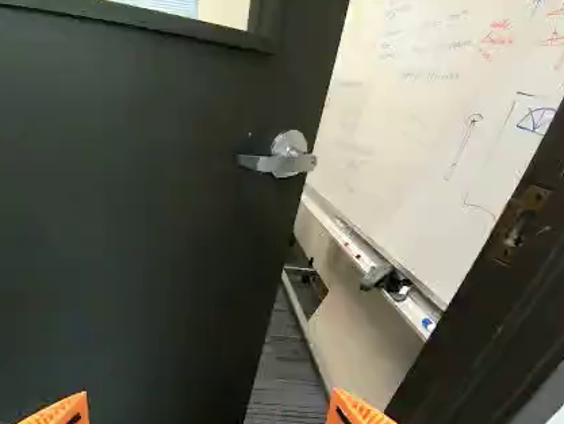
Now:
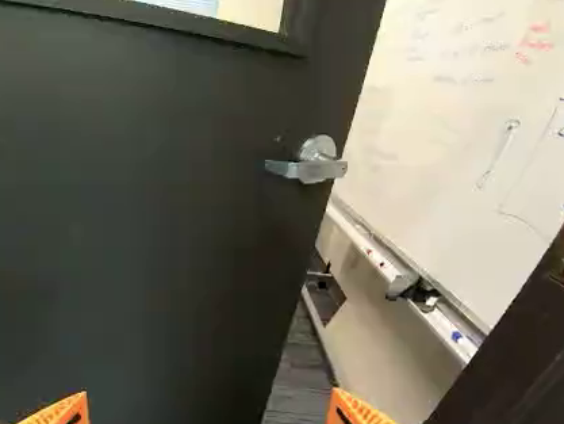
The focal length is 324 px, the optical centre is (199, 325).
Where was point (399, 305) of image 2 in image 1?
[374, 295]
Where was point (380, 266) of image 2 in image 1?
[357, 258]
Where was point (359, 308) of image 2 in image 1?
[338, 300]
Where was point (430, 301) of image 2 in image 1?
[403, 290]
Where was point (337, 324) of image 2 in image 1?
[319, 317]
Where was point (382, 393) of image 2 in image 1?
[362, 382]
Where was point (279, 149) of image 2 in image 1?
[251, 144]
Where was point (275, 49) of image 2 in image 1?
[244, 46]
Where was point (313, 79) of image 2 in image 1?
[281, 75]
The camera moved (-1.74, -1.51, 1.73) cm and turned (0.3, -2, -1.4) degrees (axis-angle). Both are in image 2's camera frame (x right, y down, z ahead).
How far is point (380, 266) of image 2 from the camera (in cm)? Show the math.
Match in image 1: (357, 258)
Lens distortion: small
With the camera's turn undone = (357, 258) rotated by (-0.3, 2, 1.4) degrees = (373, 263)
Disparity in x = 373 - 380 = -7 px, too small to triangulate
Depth by eye ≈ 108.9 cm
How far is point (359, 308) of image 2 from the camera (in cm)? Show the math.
Match in image 1: (338, 300)
Lens distortion: small
With the camera's turn undone = (338, 300) rotated by (-0.3, 2, 1.4) degrees = (352, 305)
Disparity in x = 352 - 359 = -7 px, too small to triangulate
Depth by eye ≈ 151.7 cm
